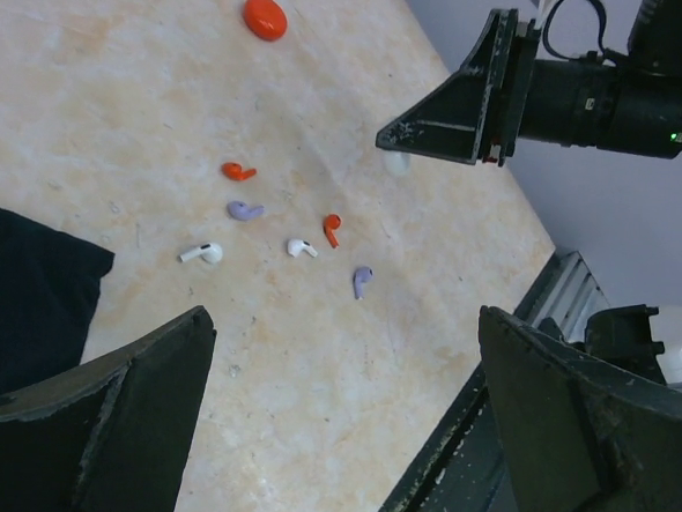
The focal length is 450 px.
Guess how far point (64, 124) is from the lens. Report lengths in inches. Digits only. 12.6
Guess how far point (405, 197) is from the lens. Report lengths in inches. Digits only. 21.2
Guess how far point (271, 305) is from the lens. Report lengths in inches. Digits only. 14.7
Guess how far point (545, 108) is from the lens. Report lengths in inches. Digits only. 12.1
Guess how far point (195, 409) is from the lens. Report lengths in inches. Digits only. 5.1
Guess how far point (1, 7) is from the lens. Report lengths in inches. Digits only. 12.7
